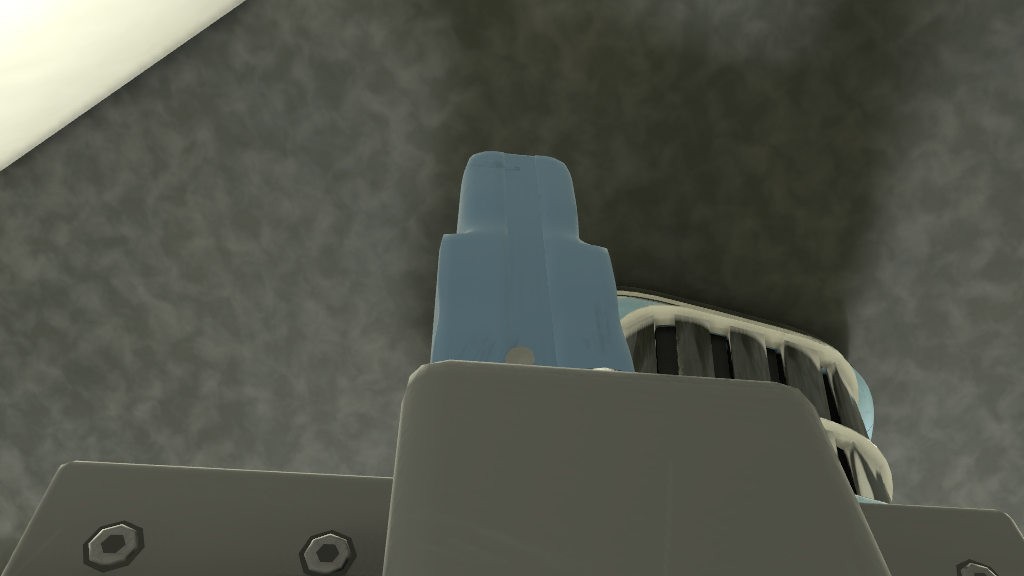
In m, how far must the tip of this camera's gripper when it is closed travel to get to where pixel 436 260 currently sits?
1.01

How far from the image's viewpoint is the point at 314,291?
3.887ft

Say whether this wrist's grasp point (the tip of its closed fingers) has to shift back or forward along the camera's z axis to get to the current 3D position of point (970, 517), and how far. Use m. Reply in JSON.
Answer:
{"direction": "back", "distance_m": 0.079}

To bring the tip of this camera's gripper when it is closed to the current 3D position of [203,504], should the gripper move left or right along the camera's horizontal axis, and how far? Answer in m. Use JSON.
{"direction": "left", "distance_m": 0.027}

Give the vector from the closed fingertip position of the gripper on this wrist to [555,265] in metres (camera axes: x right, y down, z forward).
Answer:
(0.007, 0.012, -0.038)

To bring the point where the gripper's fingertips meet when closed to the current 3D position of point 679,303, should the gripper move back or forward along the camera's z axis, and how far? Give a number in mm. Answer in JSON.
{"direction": "forward", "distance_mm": 939}

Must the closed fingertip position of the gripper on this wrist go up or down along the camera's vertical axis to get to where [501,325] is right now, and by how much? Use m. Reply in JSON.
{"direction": "down", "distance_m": 0.021}

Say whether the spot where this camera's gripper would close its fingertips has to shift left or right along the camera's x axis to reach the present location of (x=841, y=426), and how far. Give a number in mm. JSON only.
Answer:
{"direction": "right", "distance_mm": 374}

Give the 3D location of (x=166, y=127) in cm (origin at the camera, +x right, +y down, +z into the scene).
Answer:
(-51.0, -23.7, 113.5)

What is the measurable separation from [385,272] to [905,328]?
783 millimetres

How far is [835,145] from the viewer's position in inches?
42.67

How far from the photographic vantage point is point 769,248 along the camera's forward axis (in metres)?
1.13

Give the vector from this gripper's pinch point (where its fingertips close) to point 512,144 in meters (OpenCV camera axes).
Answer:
(0.001, -0.192, 0.953)

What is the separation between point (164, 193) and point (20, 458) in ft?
1.77

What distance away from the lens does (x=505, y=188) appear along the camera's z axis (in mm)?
137

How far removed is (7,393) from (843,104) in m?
1.37

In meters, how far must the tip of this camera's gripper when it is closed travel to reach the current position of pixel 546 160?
0.02

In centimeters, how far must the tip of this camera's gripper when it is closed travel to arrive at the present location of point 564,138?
97.0

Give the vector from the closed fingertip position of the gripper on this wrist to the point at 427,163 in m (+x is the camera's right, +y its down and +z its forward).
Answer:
(-0.123, -0.167, 0.967)

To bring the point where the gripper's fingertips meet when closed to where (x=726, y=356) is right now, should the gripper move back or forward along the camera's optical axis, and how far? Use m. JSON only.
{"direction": "forward", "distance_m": 0.806}
